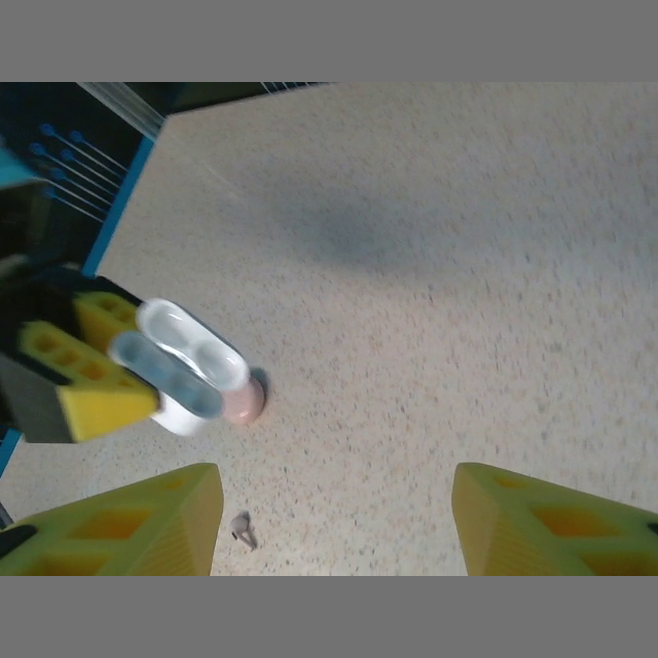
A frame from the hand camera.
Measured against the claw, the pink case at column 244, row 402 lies left.
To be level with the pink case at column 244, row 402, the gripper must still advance 9.9 inches.
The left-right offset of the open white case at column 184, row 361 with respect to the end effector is 2.9 inches left.
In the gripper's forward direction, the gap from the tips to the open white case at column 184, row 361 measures 4.1 inches.
